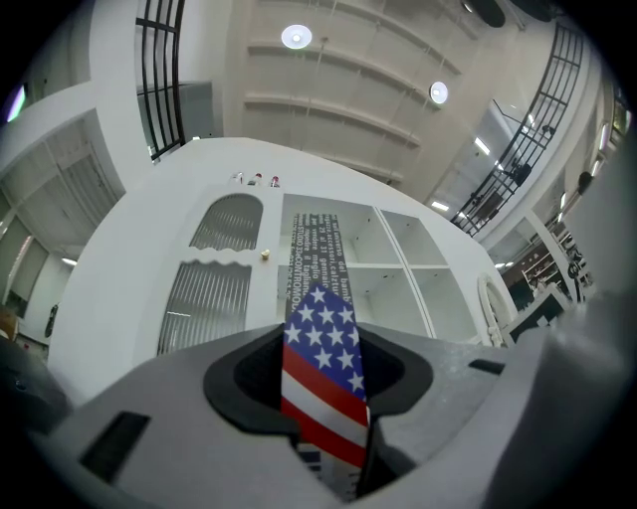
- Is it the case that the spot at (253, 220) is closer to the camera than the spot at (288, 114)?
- Yes
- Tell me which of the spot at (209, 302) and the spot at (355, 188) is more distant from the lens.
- The spot at (355, 188)
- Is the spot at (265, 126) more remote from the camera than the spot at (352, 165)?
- No
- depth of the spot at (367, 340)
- 0.3 ft
